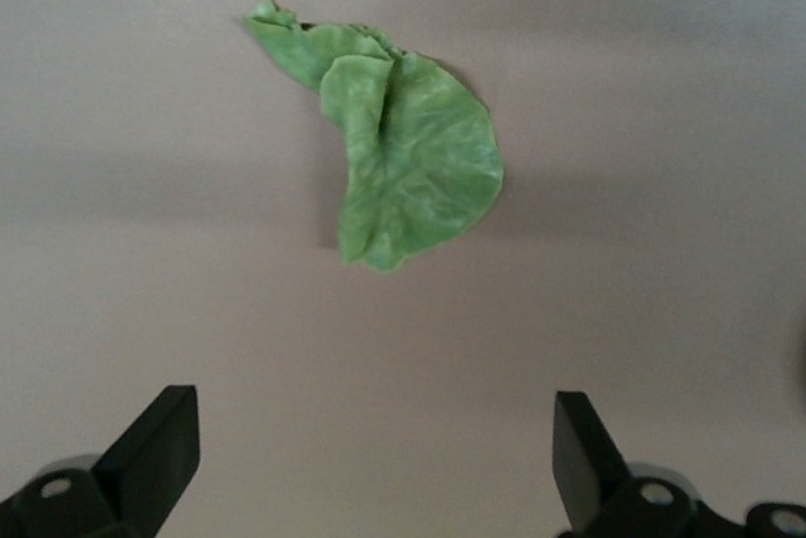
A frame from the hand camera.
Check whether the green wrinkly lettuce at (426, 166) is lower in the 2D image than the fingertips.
no
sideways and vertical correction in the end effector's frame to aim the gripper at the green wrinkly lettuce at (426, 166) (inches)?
0.6 in right, then 2.5 in up
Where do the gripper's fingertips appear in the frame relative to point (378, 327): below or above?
below
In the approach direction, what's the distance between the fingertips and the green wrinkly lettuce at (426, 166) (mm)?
~140 mm
